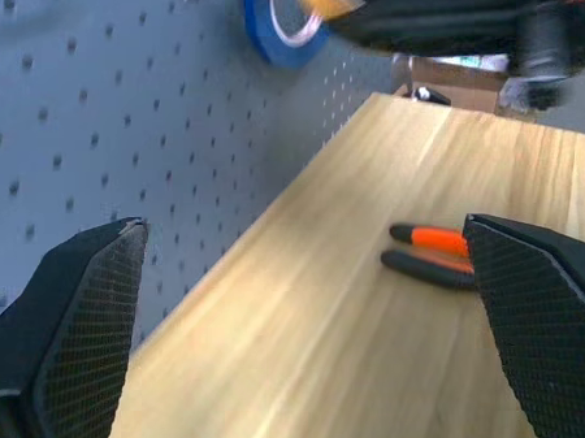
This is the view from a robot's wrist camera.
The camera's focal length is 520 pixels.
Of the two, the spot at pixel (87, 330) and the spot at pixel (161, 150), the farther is the spot at pixel (161, 150).
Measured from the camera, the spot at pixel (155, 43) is 25.4 centimeters away.
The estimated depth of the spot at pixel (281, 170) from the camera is 42.8 centimeters.
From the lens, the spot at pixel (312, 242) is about 39.9 centimeters away.
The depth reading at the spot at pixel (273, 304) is 35.0 centimeters.
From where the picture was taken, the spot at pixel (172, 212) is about 30.7 centimeters away.
